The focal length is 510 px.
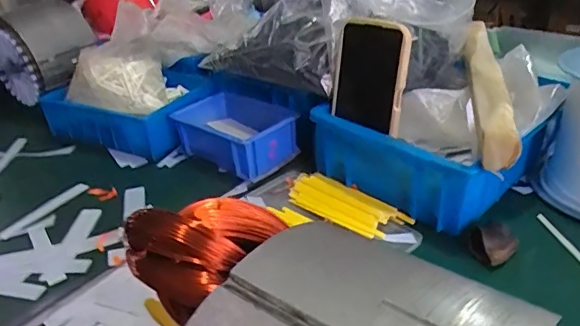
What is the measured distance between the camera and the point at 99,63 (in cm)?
68.8

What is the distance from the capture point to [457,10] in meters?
0.55

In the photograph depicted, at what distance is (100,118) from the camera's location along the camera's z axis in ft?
2.19

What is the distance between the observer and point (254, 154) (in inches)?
22.94

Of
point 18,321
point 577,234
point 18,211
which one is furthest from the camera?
point 18,211

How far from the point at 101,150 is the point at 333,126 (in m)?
0.34

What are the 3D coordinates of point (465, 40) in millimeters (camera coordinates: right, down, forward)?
(221, -154, 644)

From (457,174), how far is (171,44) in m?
0.47

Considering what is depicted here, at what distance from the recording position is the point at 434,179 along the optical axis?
48.8 centimetres

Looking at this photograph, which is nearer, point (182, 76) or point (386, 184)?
point (386, 184)

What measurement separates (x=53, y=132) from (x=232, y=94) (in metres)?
0.26

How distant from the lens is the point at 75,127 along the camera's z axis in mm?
693

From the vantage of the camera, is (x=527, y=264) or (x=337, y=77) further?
(x=337, y=77)

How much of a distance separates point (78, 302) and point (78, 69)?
0.38 meters

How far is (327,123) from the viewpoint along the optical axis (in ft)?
1.79

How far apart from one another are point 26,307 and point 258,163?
27.6 cm

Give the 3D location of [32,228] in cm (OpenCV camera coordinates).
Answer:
(-27.2, 7.0, 53.9)

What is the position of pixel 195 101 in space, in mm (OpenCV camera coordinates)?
(-128, -83, 690)

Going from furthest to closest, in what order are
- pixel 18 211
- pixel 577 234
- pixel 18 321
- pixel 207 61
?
pixel 207 61, pixel 18 211, pixel 577 234, pixel 18 321

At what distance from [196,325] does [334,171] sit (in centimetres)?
42.3

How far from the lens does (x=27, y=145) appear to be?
2.301 ft

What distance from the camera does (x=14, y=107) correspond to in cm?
84.2

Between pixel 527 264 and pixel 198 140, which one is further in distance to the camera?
pixel 198 140
